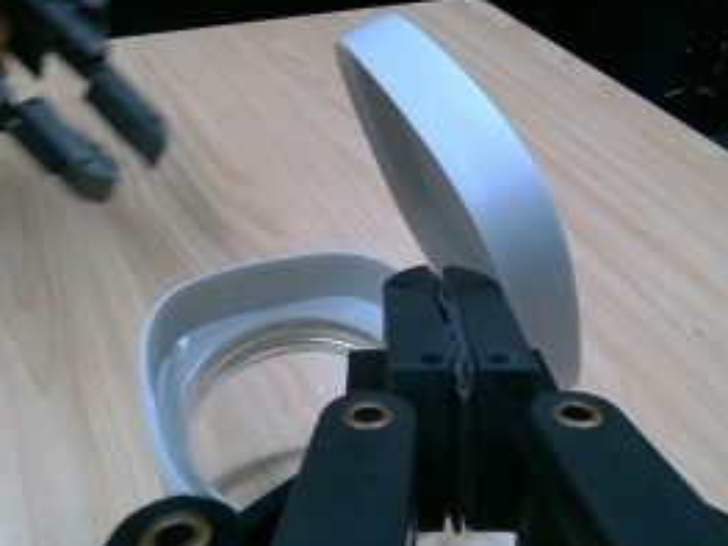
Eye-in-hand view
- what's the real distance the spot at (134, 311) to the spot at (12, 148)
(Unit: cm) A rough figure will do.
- 16 cm
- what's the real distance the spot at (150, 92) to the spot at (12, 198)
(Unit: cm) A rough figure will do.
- 13 cm
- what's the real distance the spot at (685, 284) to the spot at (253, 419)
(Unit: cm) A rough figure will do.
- 24 cm
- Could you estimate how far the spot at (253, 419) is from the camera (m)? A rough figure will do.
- 0.25 m
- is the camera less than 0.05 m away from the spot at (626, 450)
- No
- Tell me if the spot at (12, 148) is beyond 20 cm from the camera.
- Yes
